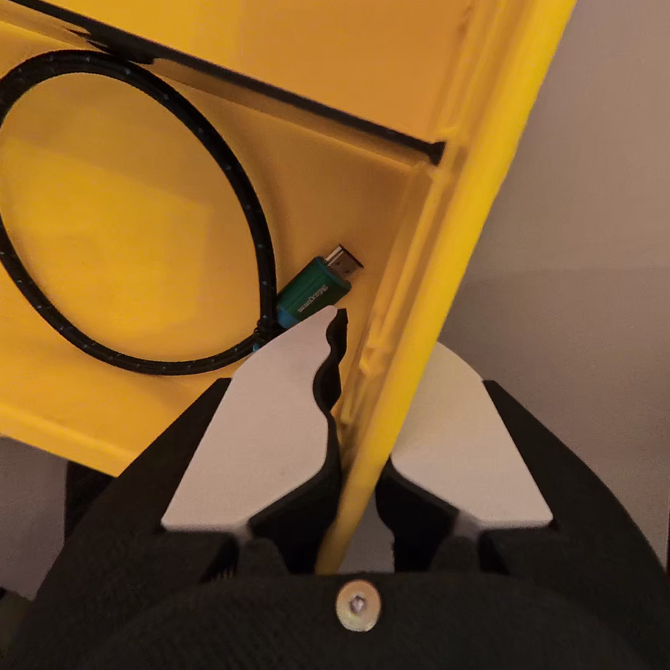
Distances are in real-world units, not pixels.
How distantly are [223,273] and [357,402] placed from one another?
0.104m

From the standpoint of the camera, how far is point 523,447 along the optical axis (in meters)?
0.074

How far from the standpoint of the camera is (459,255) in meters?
0.062

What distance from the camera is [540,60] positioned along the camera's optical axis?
0.054m

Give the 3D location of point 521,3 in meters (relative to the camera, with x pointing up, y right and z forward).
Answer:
(0.050, 0.028, 0.057)

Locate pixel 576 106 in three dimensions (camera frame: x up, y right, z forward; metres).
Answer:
(0.111, 0.118, 0.179)

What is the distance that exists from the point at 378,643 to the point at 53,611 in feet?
0.148

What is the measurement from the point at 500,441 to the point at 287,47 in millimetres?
145

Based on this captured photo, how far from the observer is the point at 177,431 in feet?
0.275

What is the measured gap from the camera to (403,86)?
133 mm

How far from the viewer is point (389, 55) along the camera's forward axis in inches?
5.15

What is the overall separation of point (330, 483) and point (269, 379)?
0.033m

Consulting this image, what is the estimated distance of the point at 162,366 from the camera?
19.3 cm

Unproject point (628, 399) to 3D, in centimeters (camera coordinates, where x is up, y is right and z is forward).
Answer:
(-3.1, 14.1, 17.4)

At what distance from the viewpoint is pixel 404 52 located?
12.9 centimetres

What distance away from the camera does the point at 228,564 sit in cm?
6.2
